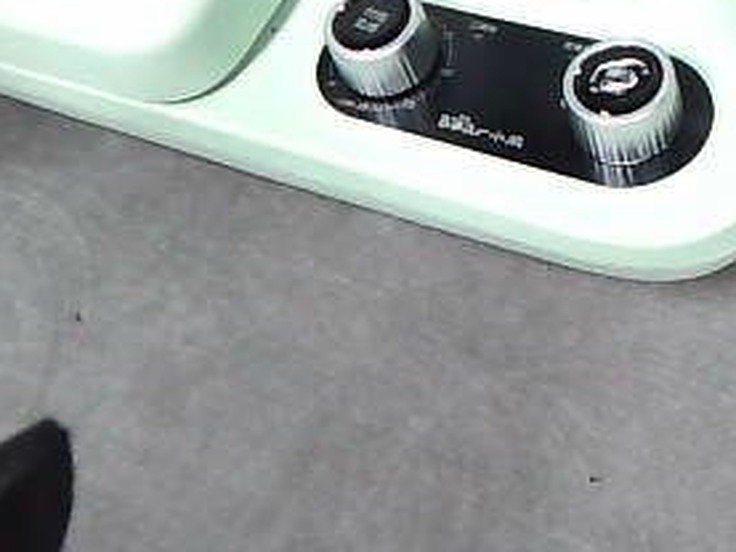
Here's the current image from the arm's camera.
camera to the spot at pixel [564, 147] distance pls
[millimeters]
357 mm

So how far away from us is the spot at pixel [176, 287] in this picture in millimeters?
446 mm

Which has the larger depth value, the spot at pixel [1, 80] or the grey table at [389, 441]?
the spot at pixel [1, 80]

